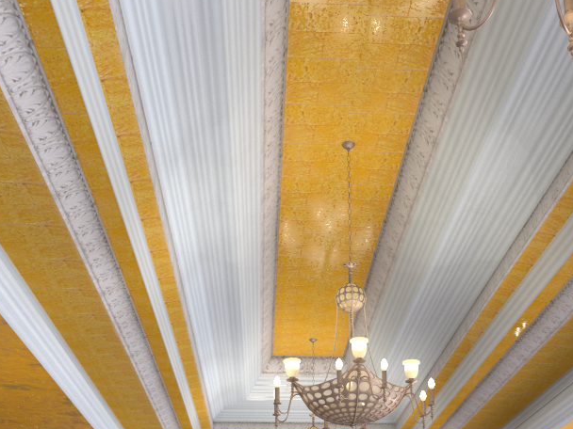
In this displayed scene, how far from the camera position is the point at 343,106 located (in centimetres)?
580

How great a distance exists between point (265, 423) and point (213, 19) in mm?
7038

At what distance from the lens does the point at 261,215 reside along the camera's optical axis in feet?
21.7

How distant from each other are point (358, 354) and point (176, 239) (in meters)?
1.77

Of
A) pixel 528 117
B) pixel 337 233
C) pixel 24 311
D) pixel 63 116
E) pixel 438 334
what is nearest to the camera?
pixel 63 116

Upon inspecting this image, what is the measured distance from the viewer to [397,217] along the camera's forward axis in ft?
22.5

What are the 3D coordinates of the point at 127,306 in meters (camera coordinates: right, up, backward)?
(-1.17, -0.66, -6.01)

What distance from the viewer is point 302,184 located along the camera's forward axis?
6636 millimetres

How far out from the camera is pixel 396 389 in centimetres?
509

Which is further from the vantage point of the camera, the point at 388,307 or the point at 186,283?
the point at 388,307

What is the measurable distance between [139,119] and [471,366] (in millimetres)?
4241

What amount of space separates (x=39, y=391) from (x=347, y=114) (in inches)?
114

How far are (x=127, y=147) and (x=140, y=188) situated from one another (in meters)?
0.42

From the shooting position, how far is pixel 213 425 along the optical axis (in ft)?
34.1

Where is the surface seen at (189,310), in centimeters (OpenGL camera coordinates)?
(-85, -82, -716)

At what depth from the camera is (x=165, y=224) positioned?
18.3 ft

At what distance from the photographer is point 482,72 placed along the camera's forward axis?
4.98 meters

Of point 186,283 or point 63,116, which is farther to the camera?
point 186,283

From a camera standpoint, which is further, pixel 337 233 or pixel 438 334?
pixel 438 334

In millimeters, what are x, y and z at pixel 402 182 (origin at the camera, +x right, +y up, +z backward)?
(887, 224, -6475)

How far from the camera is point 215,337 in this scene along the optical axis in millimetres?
8109

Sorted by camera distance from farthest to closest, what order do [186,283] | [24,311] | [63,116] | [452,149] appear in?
1. [186,283]
2. [452,149]
3. [24,311]
4. [63,116]

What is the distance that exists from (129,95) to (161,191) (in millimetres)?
1168
